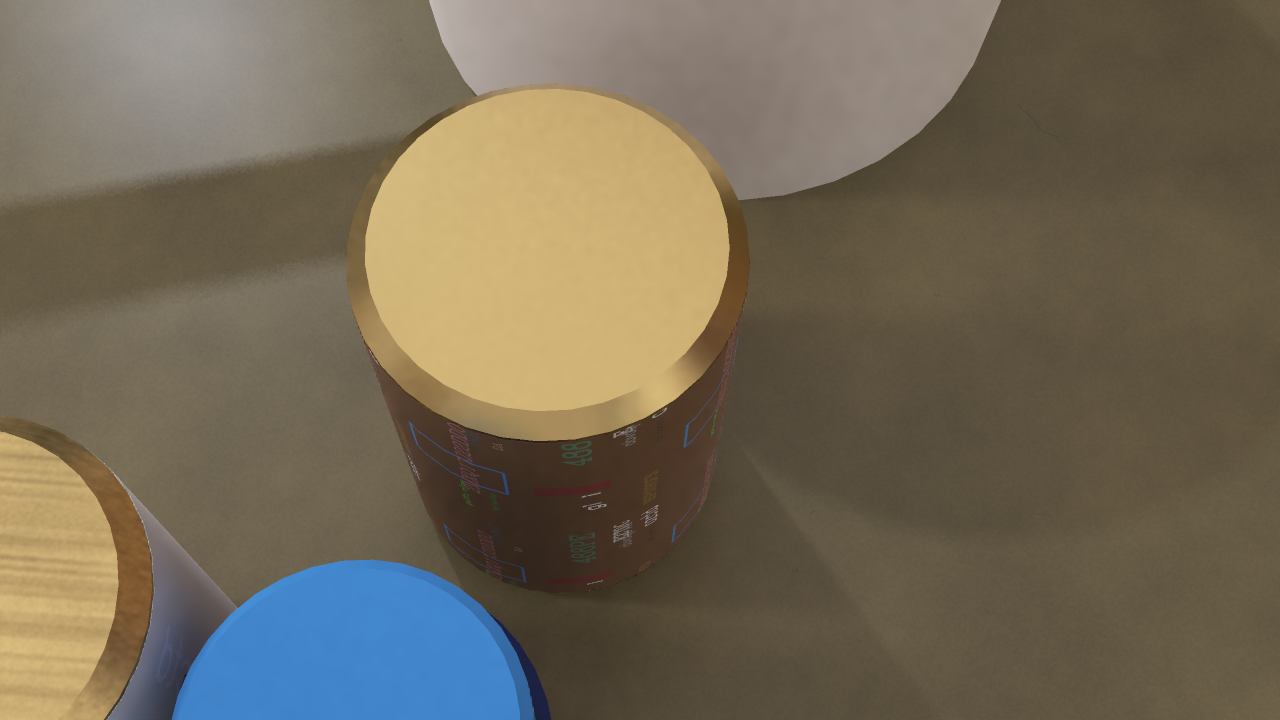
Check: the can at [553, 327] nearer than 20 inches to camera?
yes

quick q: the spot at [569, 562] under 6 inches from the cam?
no

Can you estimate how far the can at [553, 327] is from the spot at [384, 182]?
1.7 inches

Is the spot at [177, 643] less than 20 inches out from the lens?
yes

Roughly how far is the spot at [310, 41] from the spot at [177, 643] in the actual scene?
8.6 inches

